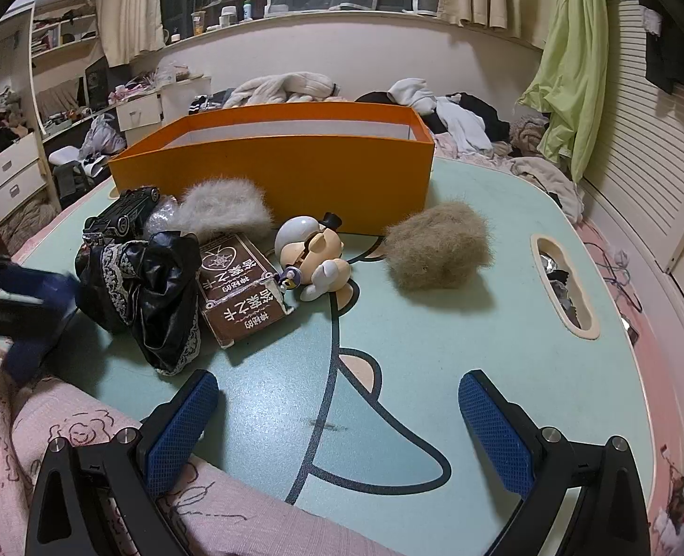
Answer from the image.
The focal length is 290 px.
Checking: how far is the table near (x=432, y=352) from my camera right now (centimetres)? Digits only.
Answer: 12.2
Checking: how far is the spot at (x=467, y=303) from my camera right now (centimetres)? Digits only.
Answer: 14.5
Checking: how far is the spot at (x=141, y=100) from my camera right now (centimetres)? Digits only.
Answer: 101.9
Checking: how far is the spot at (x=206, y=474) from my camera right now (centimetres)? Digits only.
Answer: 6.8
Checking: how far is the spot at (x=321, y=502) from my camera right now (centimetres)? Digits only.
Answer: 7.5
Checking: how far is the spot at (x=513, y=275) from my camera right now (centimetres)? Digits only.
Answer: 16.2
